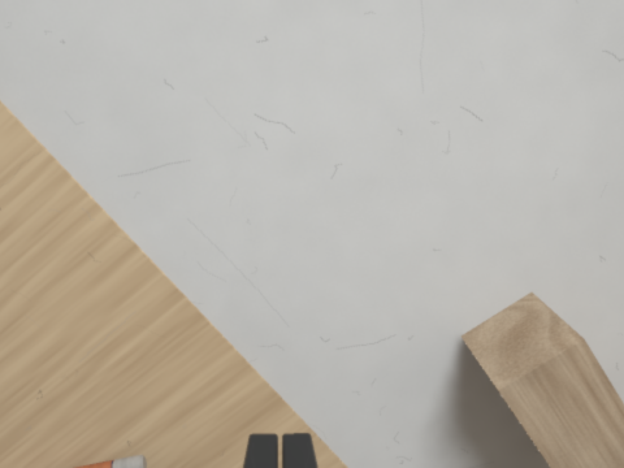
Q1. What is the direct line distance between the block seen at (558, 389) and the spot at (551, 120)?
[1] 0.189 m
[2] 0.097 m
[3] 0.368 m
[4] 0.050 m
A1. 2

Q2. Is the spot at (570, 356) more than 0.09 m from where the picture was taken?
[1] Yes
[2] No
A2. 1

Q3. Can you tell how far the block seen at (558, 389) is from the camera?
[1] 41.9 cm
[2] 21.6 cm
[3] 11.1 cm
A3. 2

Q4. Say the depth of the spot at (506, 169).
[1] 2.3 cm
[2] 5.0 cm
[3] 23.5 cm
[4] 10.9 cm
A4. 3

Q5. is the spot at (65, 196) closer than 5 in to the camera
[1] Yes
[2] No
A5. 2

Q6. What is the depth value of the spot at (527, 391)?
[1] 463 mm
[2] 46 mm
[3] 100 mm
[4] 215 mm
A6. 4

